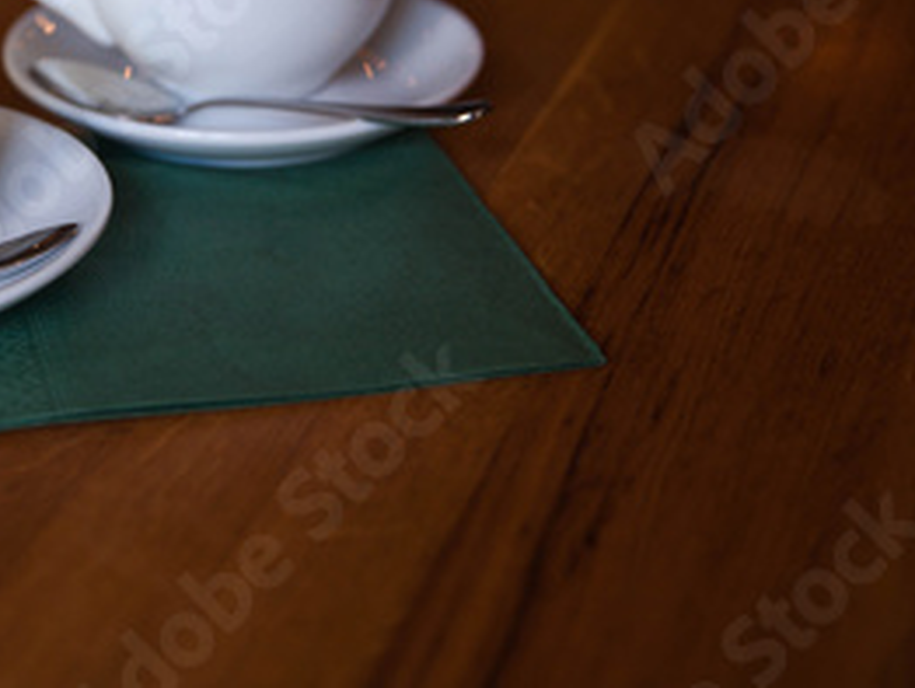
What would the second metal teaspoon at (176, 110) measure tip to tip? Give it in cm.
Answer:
13.6
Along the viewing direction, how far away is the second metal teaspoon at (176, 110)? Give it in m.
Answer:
0.739
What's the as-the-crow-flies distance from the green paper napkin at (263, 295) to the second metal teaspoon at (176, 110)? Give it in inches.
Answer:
3.8
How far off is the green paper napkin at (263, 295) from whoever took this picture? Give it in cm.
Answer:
66.1
